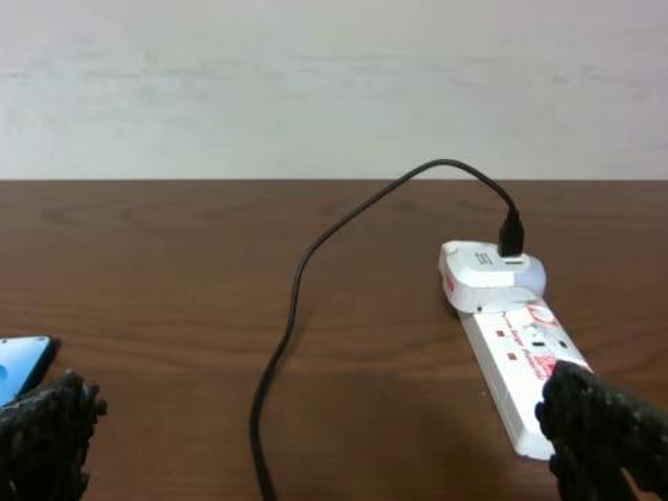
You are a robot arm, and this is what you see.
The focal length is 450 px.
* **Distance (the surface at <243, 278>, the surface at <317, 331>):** 0.101 m
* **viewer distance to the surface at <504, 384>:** 0.290 m
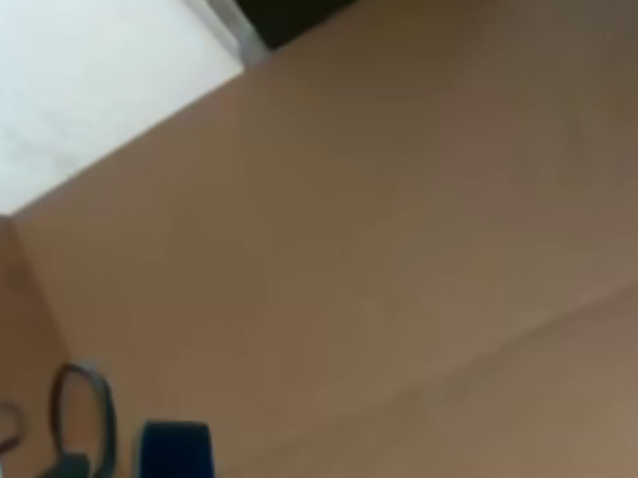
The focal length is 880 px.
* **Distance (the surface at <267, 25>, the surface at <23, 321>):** 0.458 m
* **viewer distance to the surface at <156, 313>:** 1.056 m
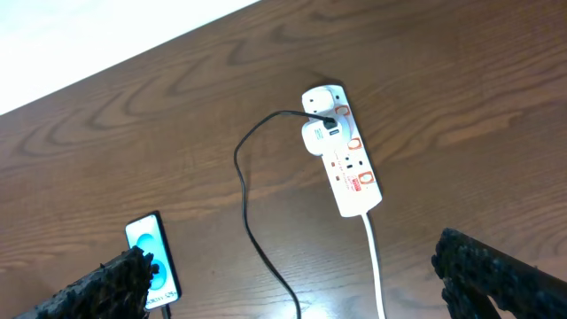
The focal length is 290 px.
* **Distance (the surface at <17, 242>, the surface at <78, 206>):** 0.174 m
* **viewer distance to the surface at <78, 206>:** 0.581 m
